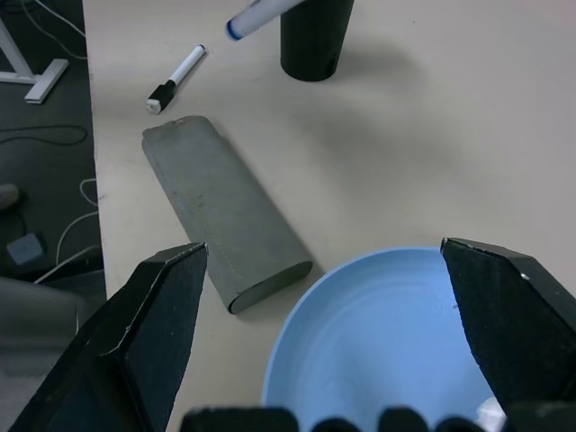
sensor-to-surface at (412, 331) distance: 8 in
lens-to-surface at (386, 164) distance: 12 in
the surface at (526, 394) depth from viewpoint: 3 in
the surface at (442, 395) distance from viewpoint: 8 in
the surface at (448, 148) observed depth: 12 in
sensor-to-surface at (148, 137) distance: 11 in
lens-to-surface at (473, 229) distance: 10 in
